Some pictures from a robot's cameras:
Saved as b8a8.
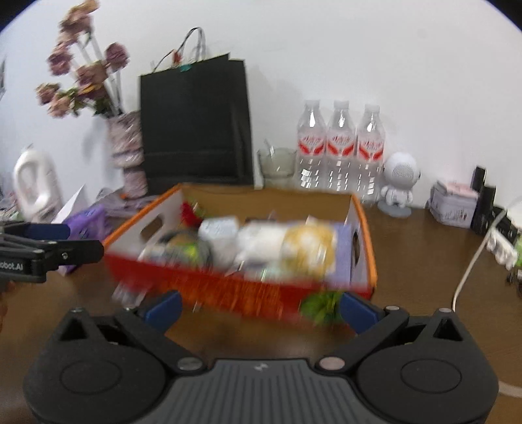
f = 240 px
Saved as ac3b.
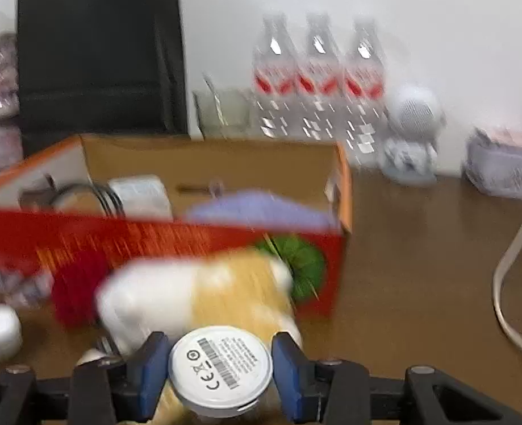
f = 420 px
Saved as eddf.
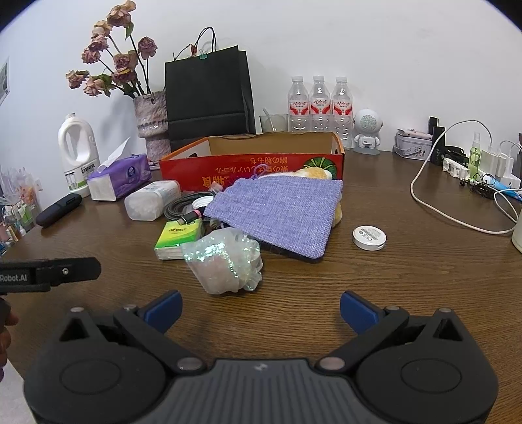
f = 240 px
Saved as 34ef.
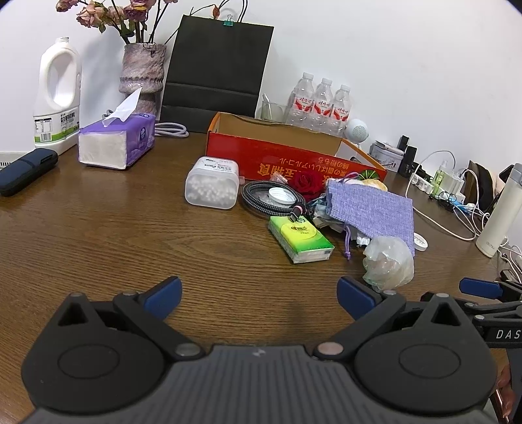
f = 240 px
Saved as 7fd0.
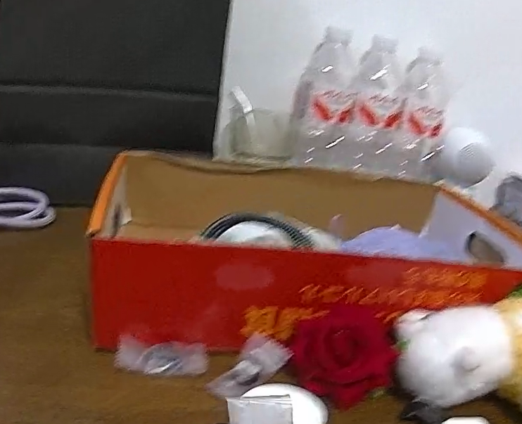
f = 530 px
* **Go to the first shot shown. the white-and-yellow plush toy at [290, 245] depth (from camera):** 222 mm
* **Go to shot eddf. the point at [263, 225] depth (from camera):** 261 mm
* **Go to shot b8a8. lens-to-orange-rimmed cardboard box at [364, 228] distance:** 282 mm
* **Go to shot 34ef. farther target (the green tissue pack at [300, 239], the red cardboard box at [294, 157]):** the red cardboard box
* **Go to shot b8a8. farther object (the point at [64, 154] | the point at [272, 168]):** the point at [64, 154]
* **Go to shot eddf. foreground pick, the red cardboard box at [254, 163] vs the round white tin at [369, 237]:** the round white tin
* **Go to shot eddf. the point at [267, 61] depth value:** 604 mm
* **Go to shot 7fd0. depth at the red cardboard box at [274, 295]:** 293 mm
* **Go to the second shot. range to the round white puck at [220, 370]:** 117 mm
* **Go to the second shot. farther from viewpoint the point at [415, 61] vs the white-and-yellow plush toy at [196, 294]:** the point at [415, 61]
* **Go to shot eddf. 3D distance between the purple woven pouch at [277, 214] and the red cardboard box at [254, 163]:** 144 mm
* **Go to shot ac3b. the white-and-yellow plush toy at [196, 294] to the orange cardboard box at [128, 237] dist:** 81 mm
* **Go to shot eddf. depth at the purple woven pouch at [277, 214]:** 270 mm
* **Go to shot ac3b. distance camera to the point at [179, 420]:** 200 mm
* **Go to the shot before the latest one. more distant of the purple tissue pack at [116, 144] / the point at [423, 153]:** the point at [423, 153]
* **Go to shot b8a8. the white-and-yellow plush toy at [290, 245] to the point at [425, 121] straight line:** 465 mm
